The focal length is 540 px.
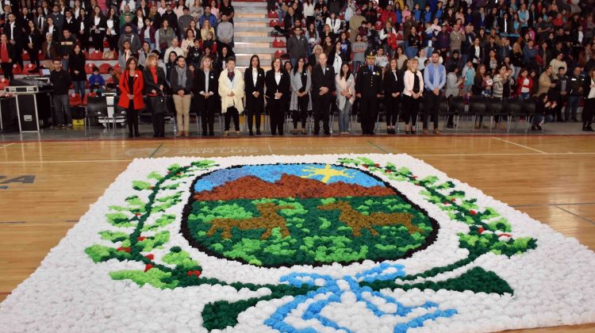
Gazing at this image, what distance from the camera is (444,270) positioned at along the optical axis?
3684mm

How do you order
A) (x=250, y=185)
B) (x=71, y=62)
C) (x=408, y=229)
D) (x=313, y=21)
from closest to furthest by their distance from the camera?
(x=408, y=229) < (x=250, y=185) < (x=71, y=62) < (x=313, y=21)

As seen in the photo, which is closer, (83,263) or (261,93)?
(83,263)

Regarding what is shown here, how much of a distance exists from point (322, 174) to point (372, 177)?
23.4 inches

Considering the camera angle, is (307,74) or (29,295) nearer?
(29,295)

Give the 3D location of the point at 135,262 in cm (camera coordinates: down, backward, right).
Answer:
(67, -378, -113)

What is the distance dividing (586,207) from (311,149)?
4224 millimetres

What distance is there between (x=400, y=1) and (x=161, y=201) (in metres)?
12.8

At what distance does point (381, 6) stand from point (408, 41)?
2.74 m

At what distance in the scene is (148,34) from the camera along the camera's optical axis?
43.5 ft

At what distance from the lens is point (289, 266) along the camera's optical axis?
373 cm

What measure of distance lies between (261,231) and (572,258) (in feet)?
7.62

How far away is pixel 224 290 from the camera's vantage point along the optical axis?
3.33 meters

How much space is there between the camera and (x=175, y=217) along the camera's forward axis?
189 inches

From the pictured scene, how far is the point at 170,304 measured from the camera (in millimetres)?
3145

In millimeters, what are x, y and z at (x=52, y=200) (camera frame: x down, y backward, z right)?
(348, -5594, -2523)

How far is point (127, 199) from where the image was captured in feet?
17.7

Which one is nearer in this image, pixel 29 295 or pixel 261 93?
pixel 29 295

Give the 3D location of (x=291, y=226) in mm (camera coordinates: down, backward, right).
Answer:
(502, -4547, -50)

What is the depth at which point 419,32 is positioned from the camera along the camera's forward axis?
1486 centimetres

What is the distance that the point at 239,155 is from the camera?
26.2ft

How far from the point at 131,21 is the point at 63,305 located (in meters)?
11.7

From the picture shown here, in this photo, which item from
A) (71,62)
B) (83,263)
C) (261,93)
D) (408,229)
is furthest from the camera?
(71,62)
